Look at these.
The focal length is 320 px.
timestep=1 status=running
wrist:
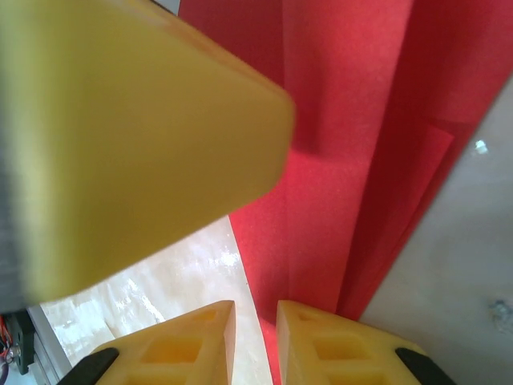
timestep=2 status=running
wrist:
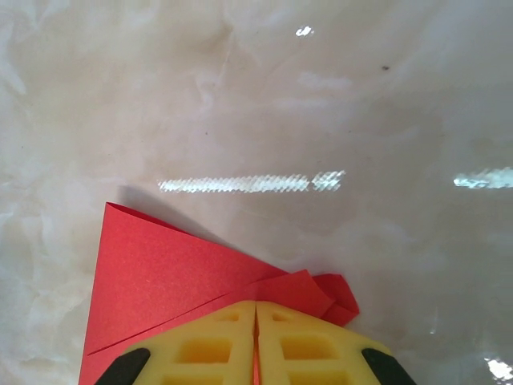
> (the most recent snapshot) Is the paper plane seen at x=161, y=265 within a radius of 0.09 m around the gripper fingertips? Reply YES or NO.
YES
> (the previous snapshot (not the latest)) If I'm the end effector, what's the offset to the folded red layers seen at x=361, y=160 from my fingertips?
Right by 0.024 m / up by 0.048 m / forward by 0.000 m
